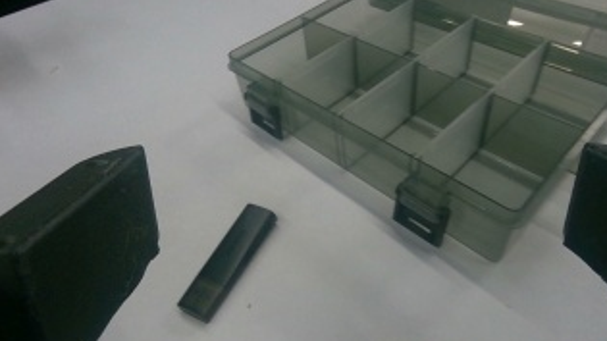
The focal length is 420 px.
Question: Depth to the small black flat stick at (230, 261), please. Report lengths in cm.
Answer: 20 cm.

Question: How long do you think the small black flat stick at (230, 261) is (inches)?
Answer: 2 in.

